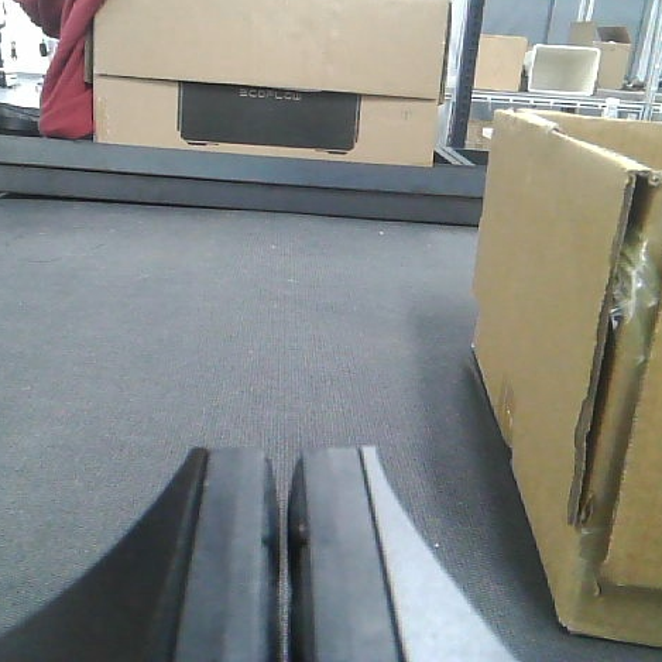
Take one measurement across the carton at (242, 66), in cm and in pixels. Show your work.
True span ≈ 45.8 cm
Edges: (94, 57), (442, 80)
Span in the image = √((442 − 94)² + (80 − 57)²) = 349 px
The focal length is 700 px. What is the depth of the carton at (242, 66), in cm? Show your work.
Depth = focal length × true span / span in the image = 700 × 45.8 / 349 = 91.9 cm
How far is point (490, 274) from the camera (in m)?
0.499
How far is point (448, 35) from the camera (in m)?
0.931
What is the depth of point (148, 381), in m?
0.488
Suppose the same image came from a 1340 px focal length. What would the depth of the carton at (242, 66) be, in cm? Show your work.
Depth = focal length × true span / span in the image = 1340 × 45.8 / 349 = 175.9 cm
